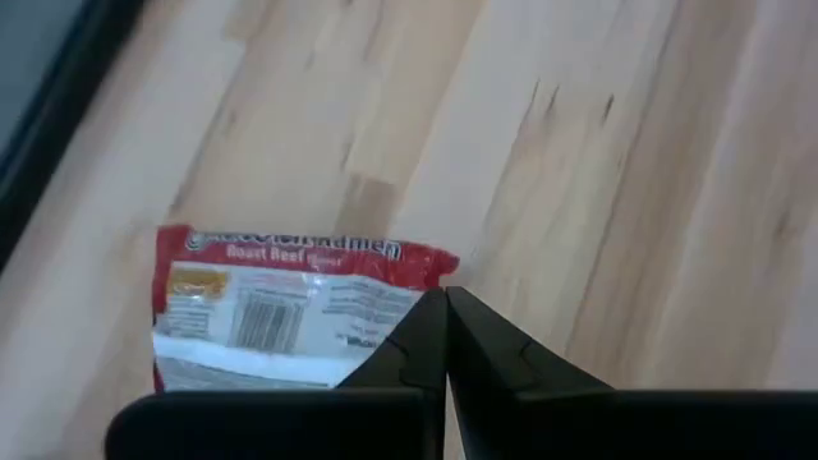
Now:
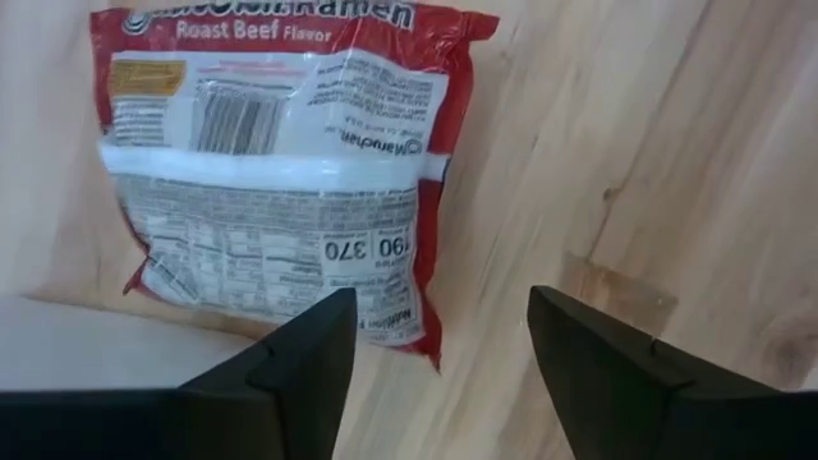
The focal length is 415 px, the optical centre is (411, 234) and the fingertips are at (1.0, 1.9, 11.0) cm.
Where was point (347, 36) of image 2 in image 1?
[353, 264]
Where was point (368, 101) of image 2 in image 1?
[367, 312]
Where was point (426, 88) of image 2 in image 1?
[408, 301]
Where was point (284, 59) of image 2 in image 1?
[305, 276]
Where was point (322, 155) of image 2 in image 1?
[333, 356]
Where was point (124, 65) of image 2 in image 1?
[181, 271]
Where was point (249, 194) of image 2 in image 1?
[274, 383]
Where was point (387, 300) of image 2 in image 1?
out of view
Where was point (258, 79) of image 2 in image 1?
[285, 290]
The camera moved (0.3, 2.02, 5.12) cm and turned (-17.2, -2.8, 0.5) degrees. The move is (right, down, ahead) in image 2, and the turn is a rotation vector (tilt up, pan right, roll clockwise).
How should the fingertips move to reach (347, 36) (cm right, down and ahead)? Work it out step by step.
In image 1: (353, 264)
Lens distortion: small
With the camera's turn undone = (353, 264) rotated by (17.2, 2.8, -0.5) degrees = (372, 138)
Shift in y = 138 − 36 = 102 px
Pixels from centre = 138 − 234 = -96 px
Depth = (focal length × move down − pixels from centre × move ahead) / shift = (415 × 2.02 − (-96) × 5.12) / 102 = (838.3 − (-491.52)) / 102 = 1329.82 / 102 = 13.0 cm
Right of the camera = (x − centre x) × depth / focal length = (347 − 411) × 13.0 / 415 = -2.0 cm
Down from the camera = (y − centre y) × depth / focal length = (36 − 234) × 13.0 / 415 = -6.2 cm
From the fingertips = (right, down, depth) − fingertips = (-2.0, -6.2, 13.0) − (1.0, 1.9, 11.0) = (-3.0, -8.1, 2.0) cm
Would the fingertips close on that exact spot? no
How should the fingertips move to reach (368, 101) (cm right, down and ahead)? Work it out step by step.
In image 1: (367, 312)
Lens distortion: small
With the camera's turn undone = (367, 312) rotated by (17.2, 2.8, -0.5) degrees = (388, 187)
Shift in y = 187 − 101 = 86 px
Pixels from centre = 187 − 234 = -47 px
Depth = (focal length × move down − pixels from centre × move ahead) / shift = (415 × 2.02 − (-47) × 5.12) / 86 = (838.3 − (-240.64)) / 86 = 1078.94 / 86 = 12.5 cm
Right of the camera = (x − centre x) × depth / focal length = (368 − 411) × 12.5 / 415 = -1.3 cm
Down from the camera = (y − centre y) × depth / focal length = (101 − 234) × 12.5 / 415 = -4.0 cm
From the fingertips = (right, down, depth) − fingertips = (-1.3, -4.0, 12.5) − (1.0, 1.9, 11.0) = (-2.3, -5.9, 1.5) cm
Would the fingertips close on that exact spot? no
